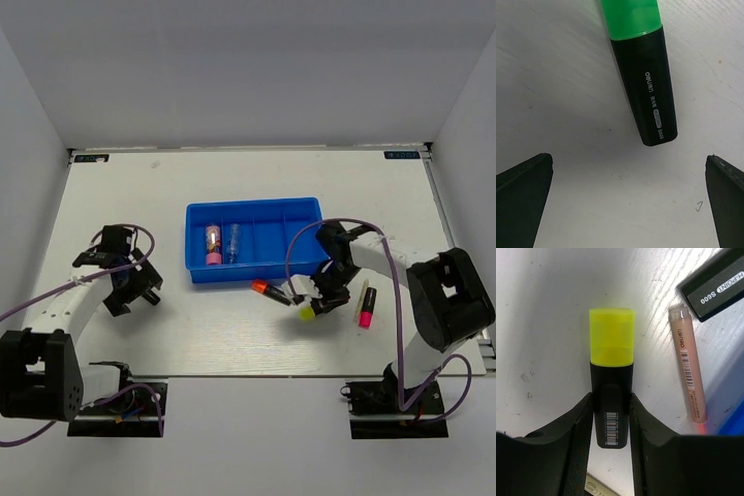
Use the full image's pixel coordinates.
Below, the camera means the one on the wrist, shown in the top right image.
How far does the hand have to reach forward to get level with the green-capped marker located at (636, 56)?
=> approximately 4 centimetres
